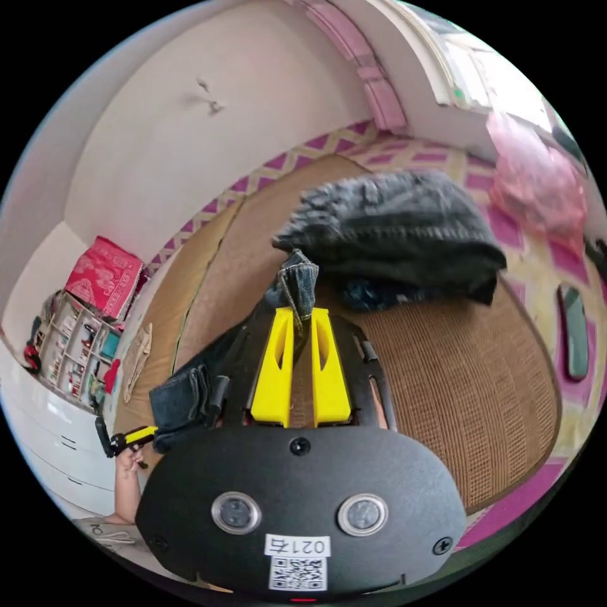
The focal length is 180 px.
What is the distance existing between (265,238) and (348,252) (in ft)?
1.767

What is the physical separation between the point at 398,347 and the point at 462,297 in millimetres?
161

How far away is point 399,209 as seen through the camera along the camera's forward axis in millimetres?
228

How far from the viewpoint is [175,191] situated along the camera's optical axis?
1322mm

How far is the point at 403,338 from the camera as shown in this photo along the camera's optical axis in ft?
0.937

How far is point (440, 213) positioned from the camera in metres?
0.199

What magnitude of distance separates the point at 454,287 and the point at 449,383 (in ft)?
0.489

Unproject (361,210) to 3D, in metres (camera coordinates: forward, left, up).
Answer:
(0.265, -0.090, 0.167)

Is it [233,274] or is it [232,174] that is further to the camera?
[232,174]

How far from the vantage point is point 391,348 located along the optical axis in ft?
0.944

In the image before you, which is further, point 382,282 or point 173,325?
point 173,325

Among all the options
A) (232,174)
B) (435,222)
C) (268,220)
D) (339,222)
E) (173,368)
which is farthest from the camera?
(232,174)

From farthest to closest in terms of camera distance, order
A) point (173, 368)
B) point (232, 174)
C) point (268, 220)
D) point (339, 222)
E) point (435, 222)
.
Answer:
point (232, 174) → point (268, 220) → point (173, 368) → point (339, 222) → point (435, 222)

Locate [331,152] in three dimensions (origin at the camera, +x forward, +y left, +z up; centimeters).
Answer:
(115.0, -19.7, 132.0)

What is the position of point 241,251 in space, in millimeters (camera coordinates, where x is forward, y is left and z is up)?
(773, 304, 274)

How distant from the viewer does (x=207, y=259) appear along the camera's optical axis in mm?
945

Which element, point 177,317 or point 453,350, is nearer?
point 453,350

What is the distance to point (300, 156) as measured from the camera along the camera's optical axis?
119.5 cm

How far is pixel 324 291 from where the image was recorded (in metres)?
0.409

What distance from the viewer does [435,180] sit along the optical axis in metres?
0.251

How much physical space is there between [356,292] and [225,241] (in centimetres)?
94.7

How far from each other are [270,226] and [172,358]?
2.348ft

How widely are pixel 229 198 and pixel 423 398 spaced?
78.18 inches
